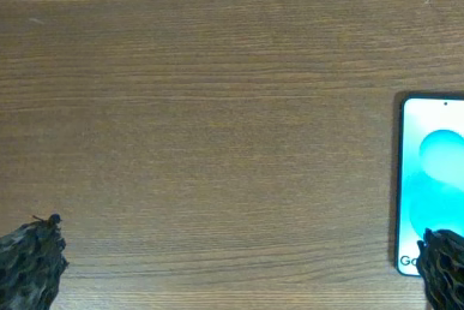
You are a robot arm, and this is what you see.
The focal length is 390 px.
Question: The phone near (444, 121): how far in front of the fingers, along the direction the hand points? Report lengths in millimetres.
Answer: about 234 millimetres

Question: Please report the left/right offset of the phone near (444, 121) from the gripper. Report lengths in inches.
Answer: right by 7 inches

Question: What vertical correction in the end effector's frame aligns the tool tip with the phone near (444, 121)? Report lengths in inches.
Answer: down by 4 inches

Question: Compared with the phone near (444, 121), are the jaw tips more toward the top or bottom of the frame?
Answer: bottom

